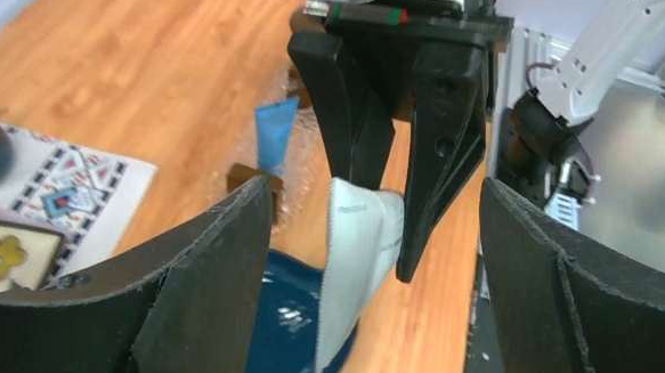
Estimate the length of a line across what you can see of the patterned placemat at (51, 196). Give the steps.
Real size ≈ 14.9 cm
Edge pixels: (7, 176), (123, 230)
Size in pixels = √((123 − 7)² + (230 − 176)²) = 128 px
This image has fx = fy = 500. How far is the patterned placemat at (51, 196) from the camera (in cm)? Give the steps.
Depth = focal length × real size / size in pixels = 500 × 14.9 / 128 = 58.2 cm
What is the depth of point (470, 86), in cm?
17.1
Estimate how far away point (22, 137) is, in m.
0.584
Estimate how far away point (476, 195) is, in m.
0.660
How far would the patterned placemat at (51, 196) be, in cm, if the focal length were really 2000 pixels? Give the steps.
Depth = focal length × real size / size in pixels = 2000 × 14.9 / 128 = 232.8 cm
